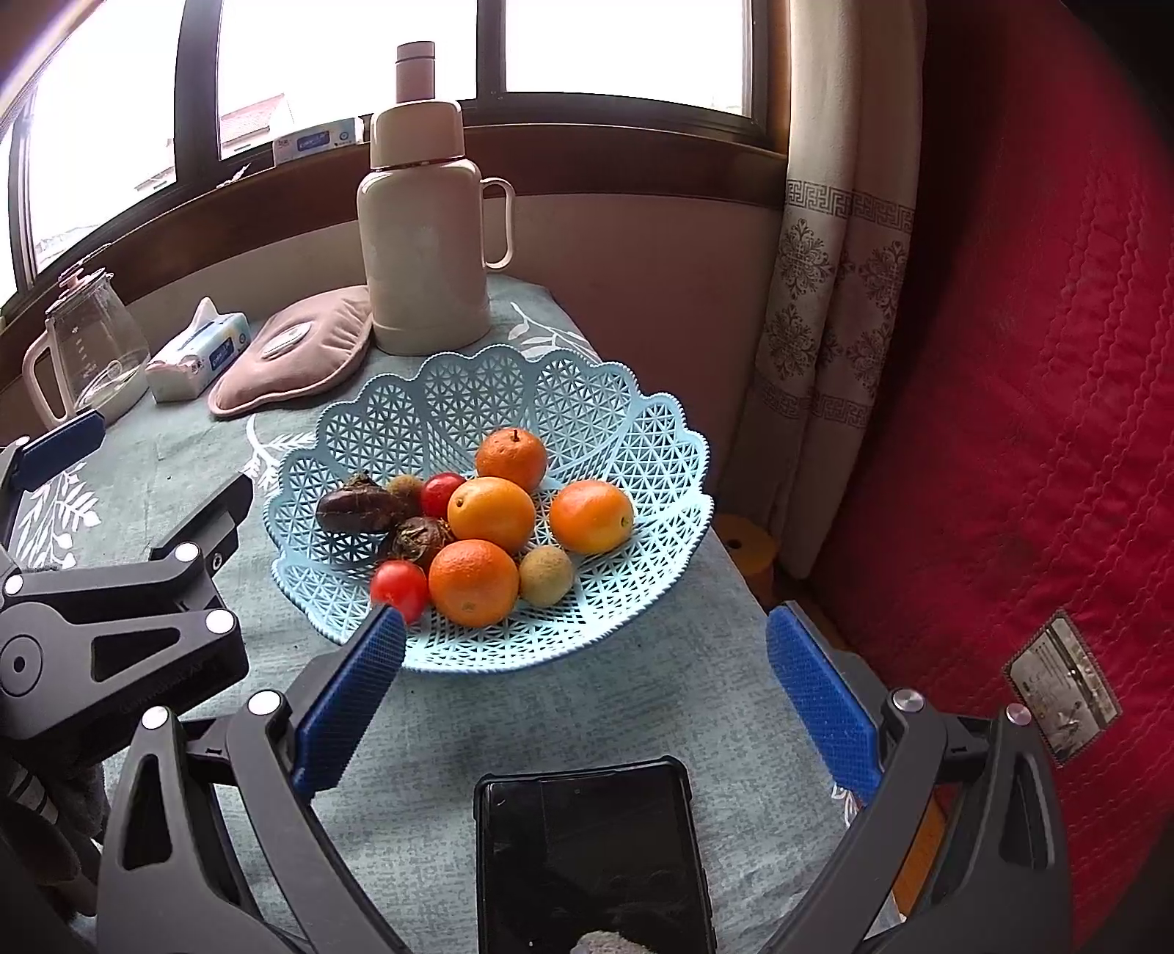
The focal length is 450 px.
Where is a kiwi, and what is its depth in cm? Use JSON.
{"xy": [545, 574], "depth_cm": 19.4}
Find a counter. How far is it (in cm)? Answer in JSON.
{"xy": [588, 705], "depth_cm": 16.7}
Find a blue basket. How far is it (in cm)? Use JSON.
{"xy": [646, 470], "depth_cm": 24.4}
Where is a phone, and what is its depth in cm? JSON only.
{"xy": [591, 859], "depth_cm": 11.2}
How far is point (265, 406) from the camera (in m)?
0.324
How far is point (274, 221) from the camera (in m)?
0.448
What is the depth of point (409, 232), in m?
0.331
